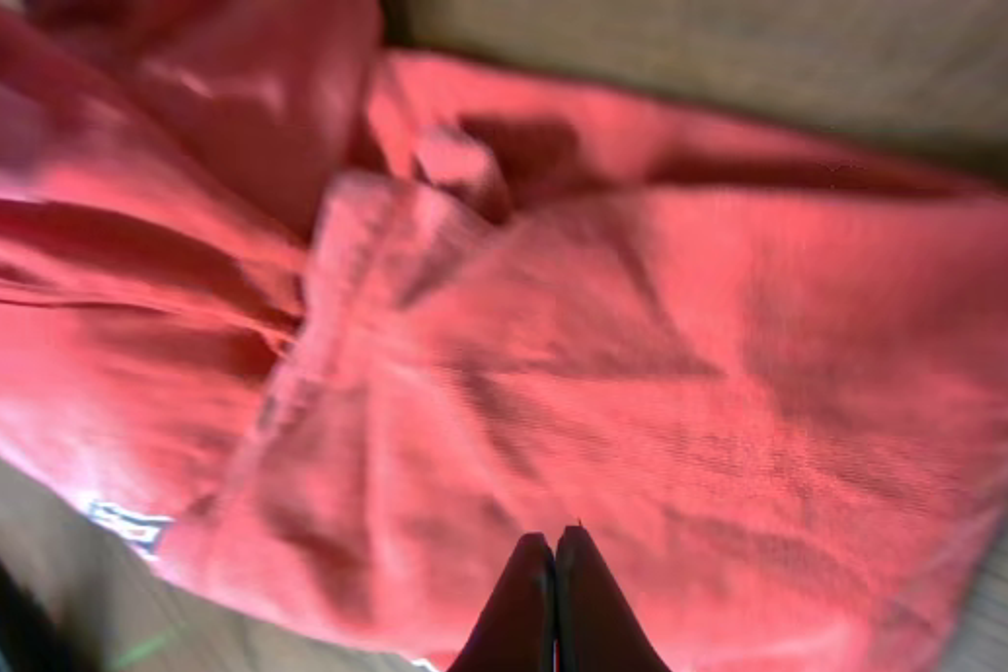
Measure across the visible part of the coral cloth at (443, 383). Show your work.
True size ≈ 20.5 cm
Edge pixels: (365, 647), (534, 77)
Apparent size = √((534 - 365)² + (647 - 77)²) = 595 px
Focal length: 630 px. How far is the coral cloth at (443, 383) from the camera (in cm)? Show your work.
Depth = focal length × true size / apparent size = 630 × 20.5 / 595 = 21.7 cm
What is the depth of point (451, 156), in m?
0.21
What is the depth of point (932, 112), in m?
0.15
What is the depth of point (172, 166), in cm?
20.9
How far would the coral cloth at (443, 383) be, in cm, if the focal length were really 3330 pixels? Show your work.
Depth = focal length × true size / apparent size = 3330 × 20.5 / 595 = 114.7 cm
